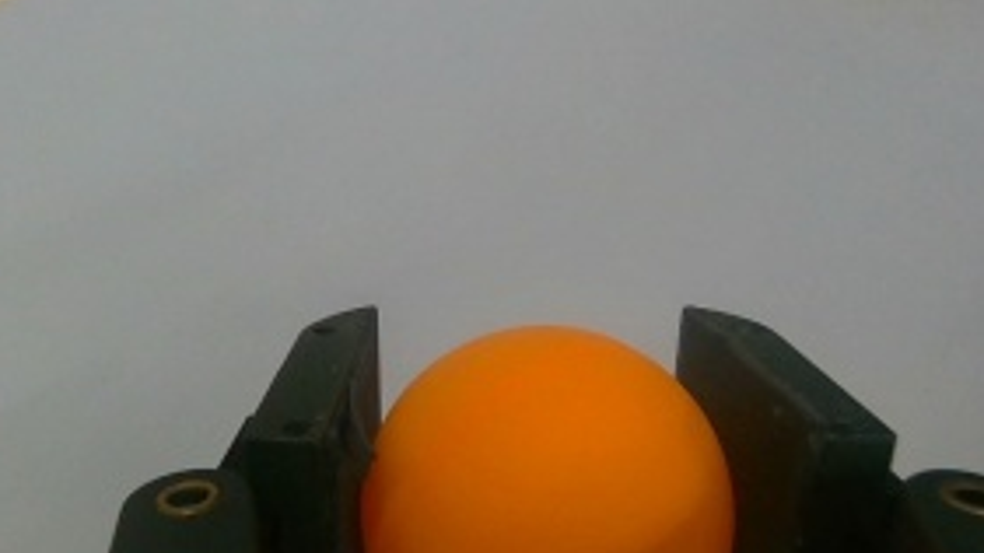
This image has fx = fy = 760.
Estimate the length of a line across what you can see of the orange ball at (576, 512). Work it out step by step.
Actual size ≈ 4.0 cm
Endpoints: (365, 512), (730, 512)
Size in pixels = 730 - 365 = 365 px
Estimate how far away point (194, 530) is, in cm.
6.8
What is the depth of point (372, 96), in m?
0.272
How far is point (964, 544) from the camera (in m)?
0.064
